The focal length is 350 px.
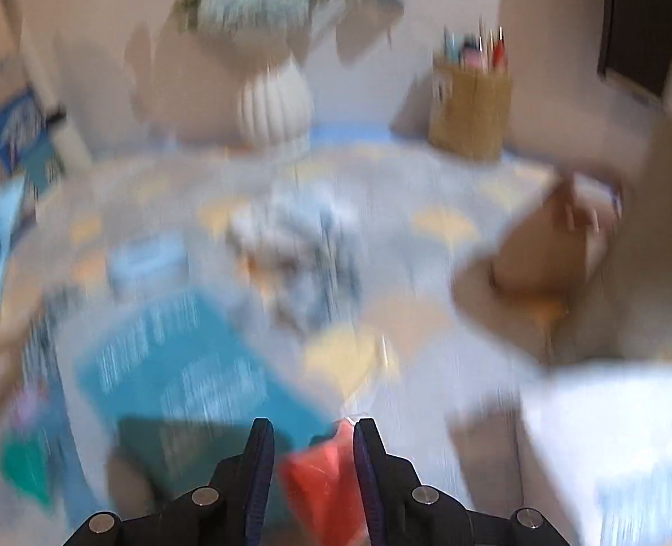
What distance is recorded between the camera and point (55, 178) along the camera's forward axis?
44.5 cm

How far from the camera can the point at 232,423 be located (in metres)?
0.14

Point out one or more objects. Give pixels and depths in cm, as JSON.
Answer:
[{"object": "small red soft packet", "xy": [326, 491], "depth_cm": 10.1}, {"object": "teal printed cloth", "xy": [188, 375], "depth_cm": 14.8}]

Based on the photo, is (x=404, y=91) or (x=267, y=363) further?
(x=404, y=91)

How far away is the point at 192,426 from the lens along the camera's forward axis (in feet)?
0.45

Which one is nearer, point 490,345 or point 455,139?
point 490,345

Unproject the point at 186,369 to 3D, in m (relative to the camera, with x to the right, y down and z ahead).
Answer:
(-0.071, 0.044, 0.149)

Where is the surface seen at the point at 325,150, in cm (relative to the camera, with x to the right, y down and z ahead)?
(-1.0, -13.9, 37.7)

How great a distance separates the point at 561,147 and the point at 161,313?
51.0cm

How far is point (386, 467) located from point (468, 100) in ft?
1.14

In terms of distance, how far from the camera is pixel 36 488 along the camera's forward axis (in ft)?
0.38

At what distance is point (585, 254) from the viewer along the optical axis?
0.19 meters

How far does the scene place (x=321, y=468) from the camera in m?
0.11

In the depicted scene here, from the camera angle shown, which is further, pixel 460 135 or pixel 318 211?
pixel 460 135

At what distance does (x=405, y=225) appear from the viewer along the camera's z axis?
0.28 metres

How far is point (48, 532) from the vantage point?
0.371 ft

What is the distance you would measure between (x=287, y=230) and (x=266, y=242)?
0.02 metres

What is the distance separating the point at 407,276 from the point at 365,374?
82 mm
